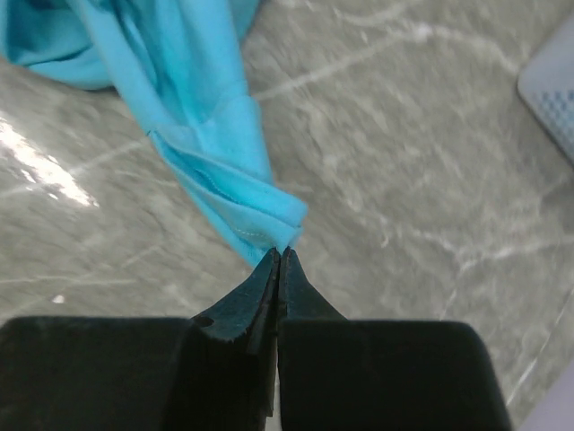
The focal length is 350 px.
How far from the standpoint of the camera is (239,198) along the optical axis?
156 millimetres

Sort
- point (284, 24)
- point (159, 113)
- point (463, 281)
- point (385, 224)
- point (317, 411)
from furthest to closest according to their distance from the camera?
point (463, 281) → point (385, 224) → point (284, 24) → point (159, 113) → point (317, 411)

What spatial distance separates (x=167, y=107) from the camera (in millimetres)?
192

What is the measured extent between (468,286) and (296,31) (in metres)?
0.279

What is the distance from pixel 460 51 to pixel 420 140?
89 mm

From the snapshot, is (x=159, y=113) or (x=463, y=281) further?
(x=463, y=281)

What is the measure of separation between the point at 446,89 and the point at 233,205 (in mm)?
253

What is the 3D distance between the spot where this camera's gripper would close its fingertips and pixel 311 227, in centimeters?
14.8

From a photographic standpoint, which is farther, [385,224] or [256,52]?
[385,224]

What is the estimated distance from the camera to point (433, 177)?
31.9cm

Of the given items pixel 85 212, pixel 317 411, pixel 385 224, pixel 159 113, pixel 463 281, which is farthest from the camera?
pixel 463 281

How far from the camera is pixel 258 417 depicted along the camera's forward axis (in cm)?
7.7

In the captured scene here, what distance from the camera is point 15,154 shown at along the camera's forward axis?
242 millimetres

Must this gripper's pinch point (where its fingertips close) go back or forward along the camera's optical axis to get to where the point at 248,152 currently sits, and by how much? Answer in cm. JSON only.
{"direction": "forward", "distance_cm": 1.9}

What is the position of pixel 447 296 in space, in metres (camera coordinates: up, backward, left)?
(-0.079, -0.334, -0.147)

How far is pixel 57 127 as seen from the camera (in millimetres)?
246

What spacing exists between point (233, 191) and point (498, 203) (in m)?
0.288

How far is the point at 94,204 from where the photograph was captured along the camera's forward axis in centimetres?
25.6

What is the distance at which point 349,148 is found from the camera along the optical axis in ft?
0.977

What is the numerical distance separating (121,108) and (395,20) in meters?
0.233

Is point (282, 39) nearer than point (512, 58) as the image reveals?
Yes

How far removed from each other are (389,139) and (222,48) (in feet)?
0.567

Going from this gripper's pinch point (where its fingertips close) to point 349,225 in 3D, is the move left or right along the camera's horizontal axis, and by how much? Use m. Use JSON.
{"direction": "right", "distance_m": 0.053}

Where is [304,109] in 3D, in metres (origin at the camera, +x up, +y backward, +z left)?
(0.085, -0.285, -0.009)

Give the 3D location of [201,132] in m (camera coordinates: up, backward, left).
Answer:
(0.041, -0.178, 0.047)

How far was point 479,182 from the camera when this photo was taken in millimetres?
331

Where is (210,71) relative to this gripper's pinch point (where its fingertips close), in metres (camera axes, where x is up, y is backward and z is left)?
(0.093, -0.035, 0.039)
